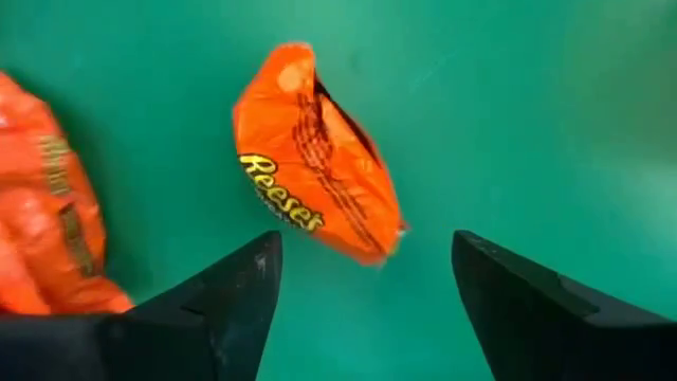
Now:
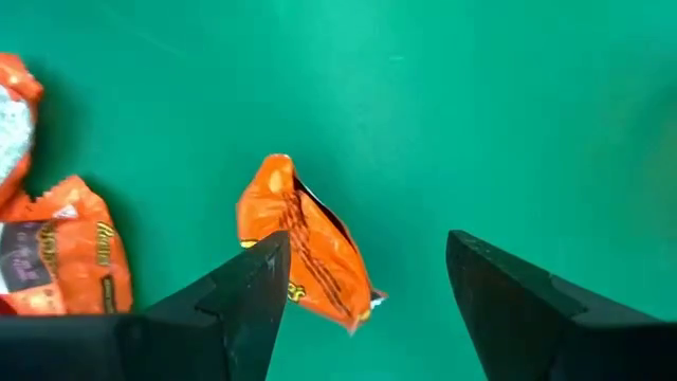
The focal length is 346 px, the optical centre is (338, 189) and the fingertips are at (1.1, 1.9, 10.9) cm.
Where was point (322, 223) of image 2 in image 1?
[346, 138]
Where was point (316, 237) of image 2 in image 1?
[339, 154]
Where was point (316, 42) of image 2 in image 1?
out of view
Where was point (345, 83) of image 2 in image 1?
out of view
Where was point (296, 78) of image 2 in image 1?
out of view
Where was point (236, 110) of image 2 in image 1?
out of view
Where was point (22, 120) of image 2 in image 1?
out of view
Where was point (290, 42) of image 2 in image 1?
out of view
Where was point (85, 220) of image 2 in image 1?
[21, 132]
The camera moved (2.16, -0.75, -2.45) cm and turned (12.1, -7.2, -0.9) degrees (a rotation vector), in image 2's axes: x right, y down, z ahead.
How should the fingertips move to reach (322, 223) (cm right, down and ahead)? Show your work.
Same point in image 1: (346, 138)
Lens distortion: small
Without the rotation = (346, 138) rotated by (-12.1, 7.2, 0.9) degrees = (390, 212)
Parallax in x = 390 − 322 = 68 px
Pixels from centre = 390 − 338 = 52 px
Depth = (focal length × move right − pixels from centre × move ahead) ÷ parallax = (346 × 2.16 − 52 × (-2.45)) ÷ 68 = (747.36 − (-127.4)) ÷ 68 = 874.76 ÷ 68 = 12.9 cm
Right of the camera = (x − centre x) × depth ÷ focal length = (322 − 338) × 12.9 ÷ 346 = -0.6 cm
Down from the camera = (y − centre y) × depth ÷ focal length = (223 − 189) × 12.9 ÷ 346 = 1.3 cm
From the fingertips = (right, down, depth) − fingertips = (-0.6, 1.3, 12.9) − (1.1, 1.9, 10.9) = (-1.7, -0.6, 2.0) cm
Between the fingers? no
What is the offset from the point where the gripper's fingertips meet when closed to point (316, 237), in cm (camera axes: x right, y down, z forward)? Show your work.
Same point in image 1: (339, 154)
Lens distortion: small
Without the rotation = (339, 154) rotated by (-12.1, 7.2, 0.9) degrees = (383, 228)
Parallax in x = 383 − 316 = 67 px
Pixels from centre = 383 − 338 = 45 px
Depth = (focal length × move right − pixels from centre × move ahead) ÷ parallax = (346 × 2.16 − 45 × (-2.45)) ÷ 67 = (747.36 − (-110.25)) ÷ 67 = 857.61 ÷ 67 = 12.8 cm
Right of the camera = (x − centre x) × depth ÷ focal length = (316 − 338) × 12.8 ÷ 346 = -0.8 cm
Down from the camera = (y − centre y) × depth ÷ focal length = (237 − 189) × 12.8 ÷ 346 = 1.8 cm
From the fingertips = (right, down, depth) − fingertips = (-0.8, 1.8, 12.8) − (1.1, 1.9, 10.9) = (-1.9, -0.1, 1.9) cm
Between the fingers? no
